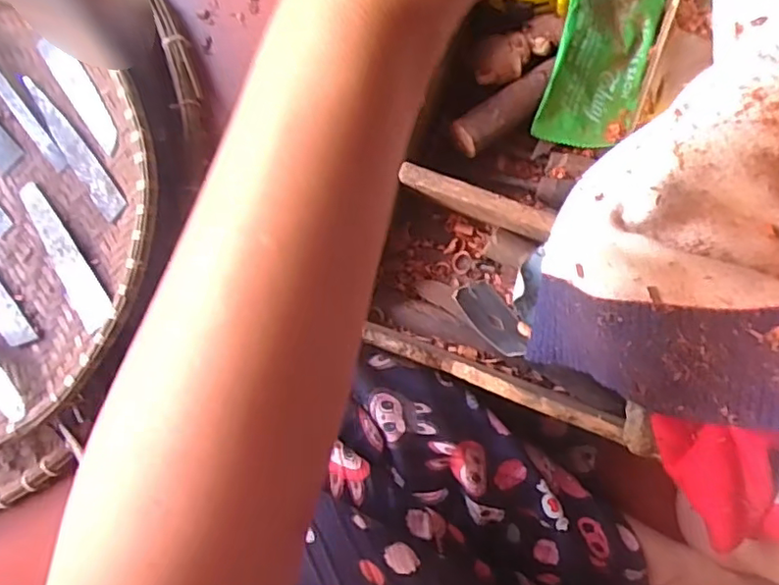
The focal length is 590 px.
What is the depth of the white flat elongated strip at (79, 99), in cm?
42.5
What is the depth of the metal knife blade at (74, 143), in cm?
42.6
